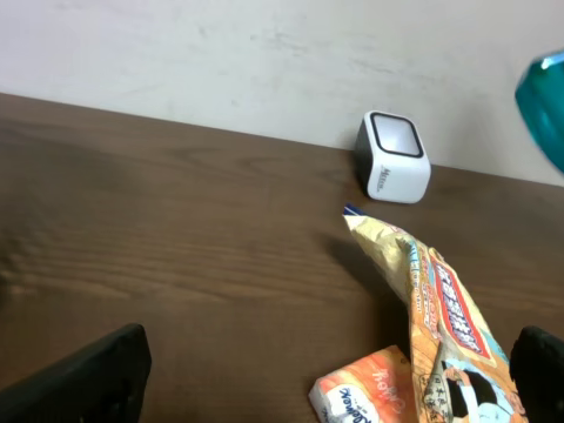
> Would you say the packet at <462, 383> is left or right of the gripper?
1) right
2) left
1
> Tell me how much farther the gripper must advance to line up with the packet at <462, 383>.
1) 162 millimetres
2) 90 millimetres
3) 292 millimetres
2
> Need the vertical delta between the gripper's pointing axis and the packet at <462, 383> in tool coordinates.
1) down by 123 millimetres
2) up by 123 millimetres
1
